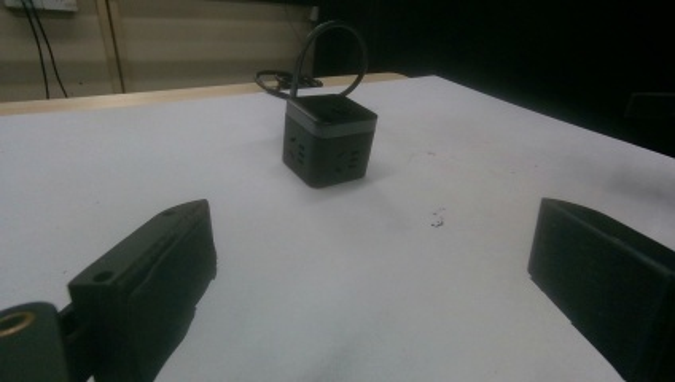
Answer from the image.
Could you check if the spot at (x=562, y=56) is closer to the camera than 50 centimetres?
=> no
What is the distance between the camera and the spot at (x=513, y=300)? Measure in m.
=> about 0.21 metres
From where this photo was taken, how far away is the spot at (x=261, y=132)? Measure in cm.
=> about 36 centimetres
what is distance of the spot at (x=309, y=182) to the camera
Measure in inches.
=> about 11 inches
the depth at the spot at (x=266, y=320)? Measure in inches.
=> about 7 inches
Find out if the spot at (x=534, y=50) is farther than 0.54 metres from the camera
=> yes
